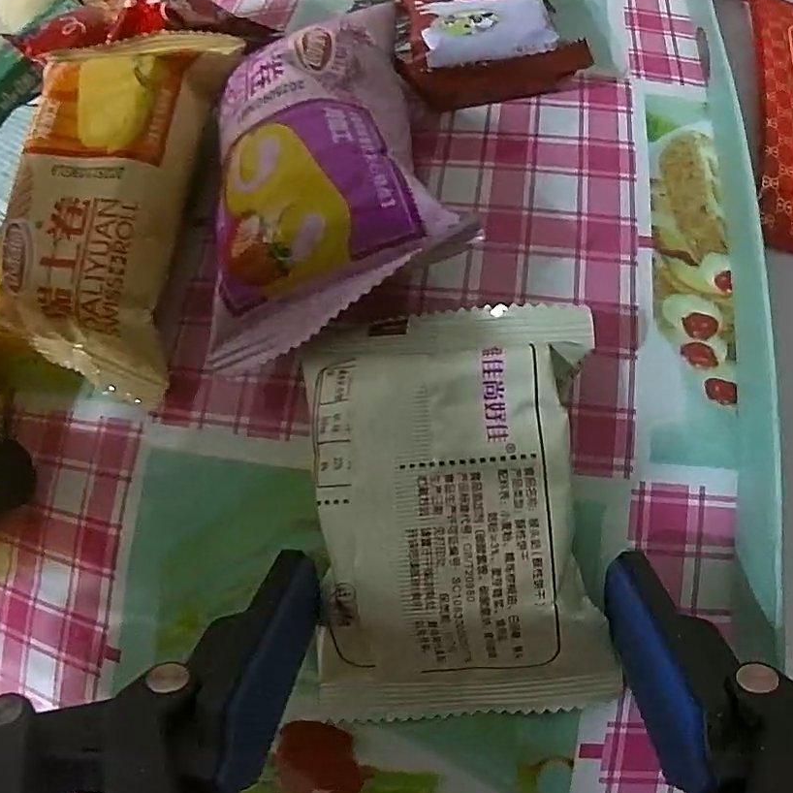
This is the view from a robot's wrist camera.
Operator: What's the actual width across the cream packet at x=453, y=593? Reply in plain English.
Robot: Around 5 cm across.
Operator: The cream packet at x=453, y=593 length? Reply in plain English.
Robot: Somewhere around 8 cm.
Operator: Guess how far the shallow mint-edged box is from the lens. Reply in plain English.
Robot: Around 11 cm.
